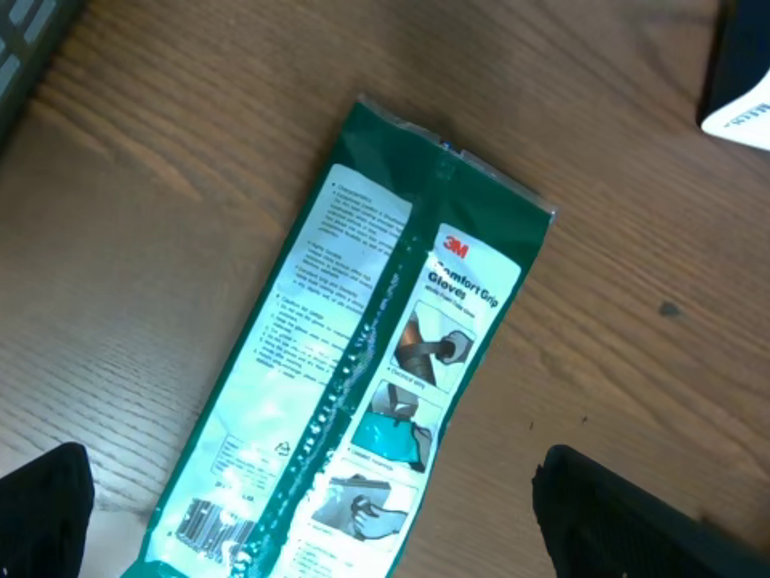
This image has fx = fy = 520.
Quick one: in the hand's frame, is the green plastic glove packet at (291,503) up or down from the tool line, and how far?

15.5 cm down.

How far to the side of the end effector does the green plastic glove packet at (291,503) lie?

1.0 cm left.

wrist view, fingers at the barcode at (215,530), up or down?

Down.

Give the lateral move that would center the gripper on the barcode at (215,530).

5.1 cm left.

